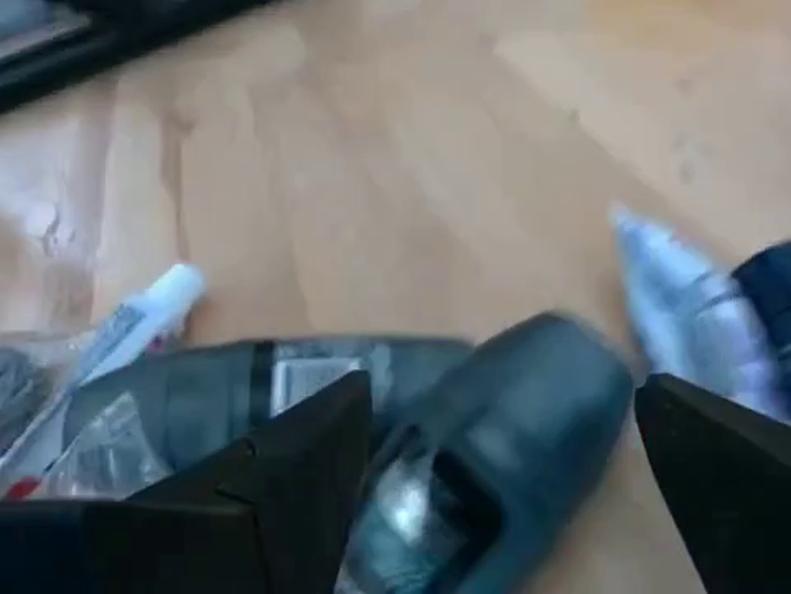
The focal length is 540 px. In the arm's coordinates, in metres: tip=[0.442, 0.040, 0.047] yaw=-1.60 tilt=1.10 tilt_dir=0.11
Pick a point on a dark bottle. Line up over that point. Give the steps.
Dark bottle: at (496, 438)
Where the gripper would land: (508, 411)
Error right in the image ≈ -0.004 m
Error up in the image ≈ -0.005 m
Image right, in the arm's axes = (cos(yaw), sin(yaw)) = (cos(-1.60), sin(-1.60)) = (-0.029, -1.000)
Image up, in the arm's axes = (-sin(yaw), cos(yaw)) = (1.000, -0.029)
Move = error right · image right + error up · image up = -0.004 · (-0.029, -1.000) + (-0.005) · (1.000, -0.029) = (-0.005, 0.004) m
New position = tip + move = (0.442, 0.040) + (-0.005, 0.004) = (0.437, 0.044) m
Distance to move = √((-0.005)² + 0.004²) = 0.006 m
Already lined up (within 0.02 m)? 0.006 < 0.02, so yes
